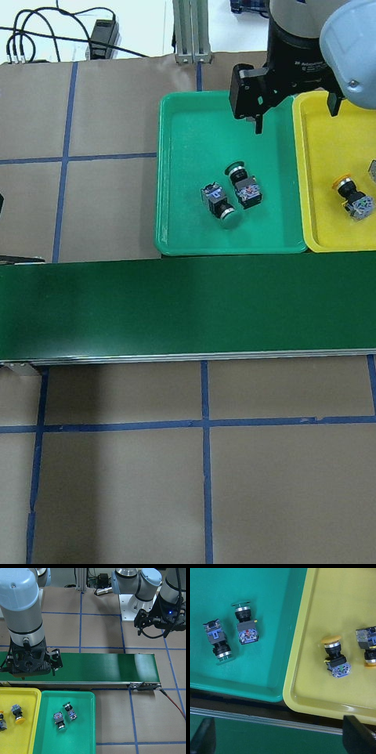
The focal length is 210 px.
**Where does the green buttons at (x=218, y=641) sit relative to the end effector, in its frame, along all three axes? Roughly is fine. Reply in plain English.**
Approximately 88 millimetres left, 42 millimetres up and 208 millimetres forward.

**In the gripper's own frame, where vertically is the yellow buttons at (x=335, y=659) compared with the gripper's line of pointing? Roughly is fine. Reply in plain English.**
Nudge it 8 millimetres up.

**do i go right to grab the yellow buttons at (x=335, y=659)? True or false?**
true

